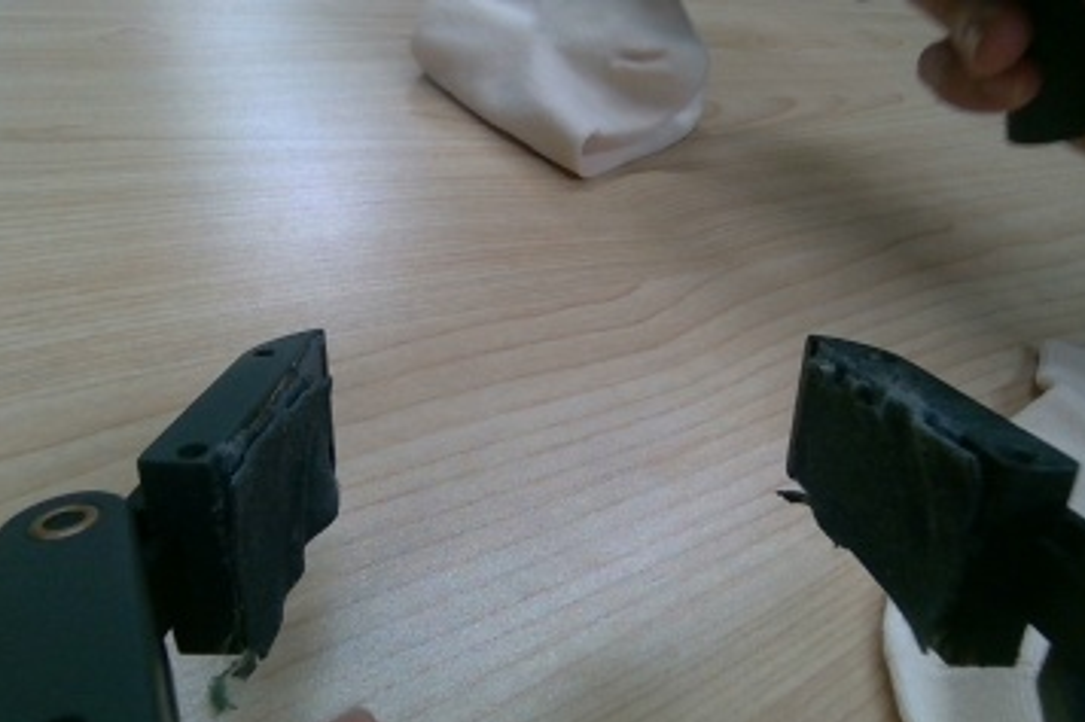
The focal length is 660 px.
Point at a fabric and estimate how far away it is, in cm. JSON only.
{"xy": [580, 71], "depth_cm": 22.7}
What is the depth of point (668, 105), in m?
0.234
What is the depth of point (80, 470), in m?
0.118
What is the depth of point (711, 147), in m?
0.255
